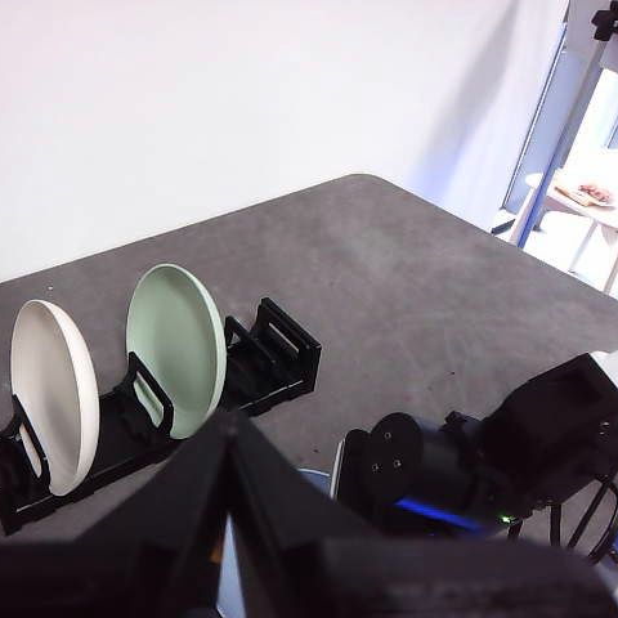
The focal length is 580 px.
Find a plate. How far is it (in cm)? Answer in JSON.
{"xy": [53, 370], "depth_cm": 63.2}
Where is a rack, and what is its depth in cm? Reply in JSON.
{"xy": [273, 357], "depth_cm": 77.3}
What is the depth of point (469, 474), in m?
0.389
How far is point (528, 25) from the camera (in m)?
1.330
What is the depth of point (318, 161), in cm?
117.8
